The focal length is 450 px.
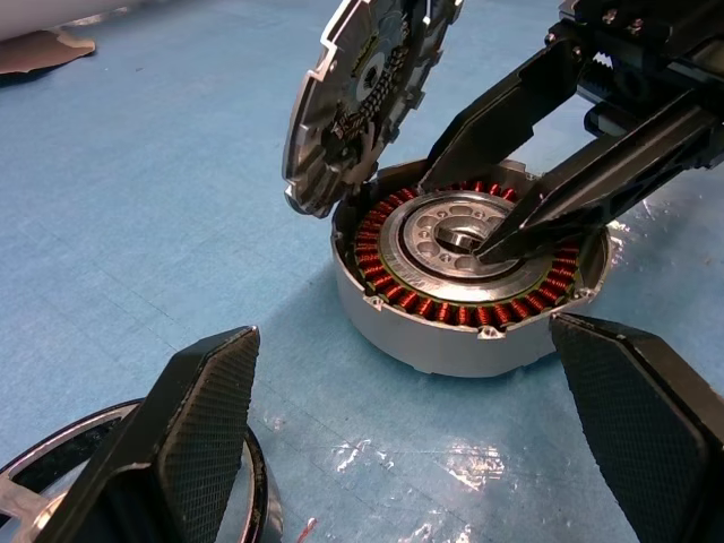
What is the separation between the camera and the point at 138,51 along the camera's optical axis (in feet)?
1.165

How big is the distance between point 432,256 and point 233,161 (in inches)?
5.62

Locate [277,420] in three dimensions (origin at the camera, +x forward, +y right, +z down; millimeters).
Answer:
(141, -27, 46)

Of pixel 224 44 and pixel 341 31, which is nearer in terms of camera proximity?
pixel 341 31

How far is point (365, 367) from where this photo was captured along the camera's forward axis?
0.505 ft

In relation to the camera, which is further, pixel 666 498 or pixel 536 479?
pixel 536 479

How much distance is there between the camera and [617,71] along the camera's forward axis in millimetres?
146

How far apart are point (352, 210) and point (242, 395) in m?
0.090

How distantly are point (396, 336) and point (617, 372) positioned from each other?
66 mm

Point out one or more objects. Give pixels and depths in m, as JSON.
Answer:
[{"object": "spoked rotor", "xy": [356, 95], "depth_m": 0.131}, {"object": "motor housing", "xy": [471, 278], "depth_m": 0.141}]

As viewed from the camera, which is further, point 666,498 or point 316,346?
point 316,346

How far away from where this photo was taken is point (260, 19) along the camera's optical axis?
0.390 m

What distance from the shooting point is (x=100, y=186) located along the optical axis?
0.234 m

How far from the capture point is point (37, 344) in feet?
0.543

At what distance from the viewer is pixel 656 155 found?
0.123 metres

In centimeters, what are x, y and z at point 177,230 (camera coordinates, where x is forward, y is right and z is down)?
(20.8, -8.7, -2.0)

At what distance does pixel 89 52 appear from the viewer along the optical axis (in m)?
0.355

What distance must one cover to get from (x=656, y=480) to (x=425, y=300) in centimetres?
7.9
